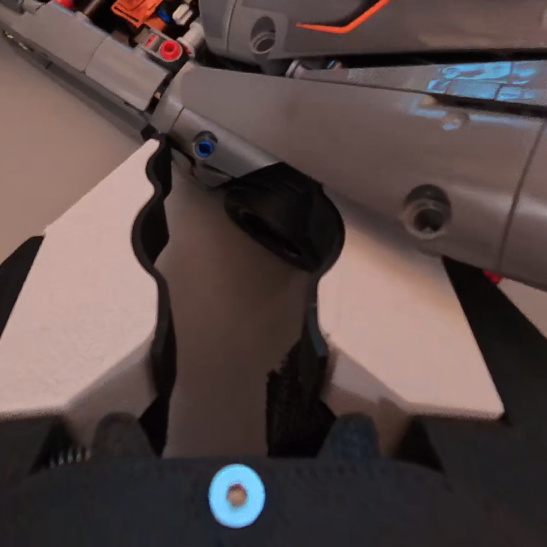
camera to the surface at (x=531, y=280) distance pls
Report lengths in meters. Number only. 0.072
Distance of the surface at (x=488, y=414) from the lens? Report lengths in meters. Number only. 0.068
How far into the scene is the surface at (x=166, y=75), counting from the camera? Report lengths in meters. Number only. 0.121
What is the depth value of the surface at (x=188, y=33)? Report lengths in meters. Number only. 0.123
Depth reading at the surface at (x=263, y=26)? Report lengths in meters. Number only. 0.099
